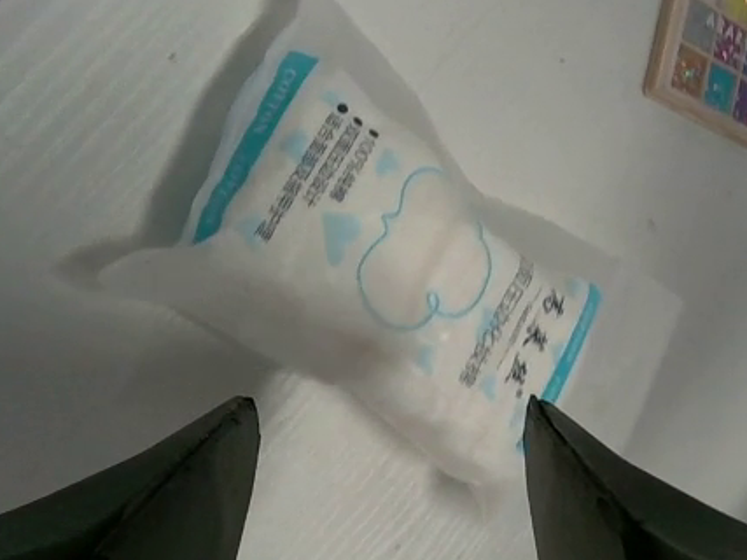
* **the palette located at 730,9 axial distance ahead of gripper:** 20.6 cm
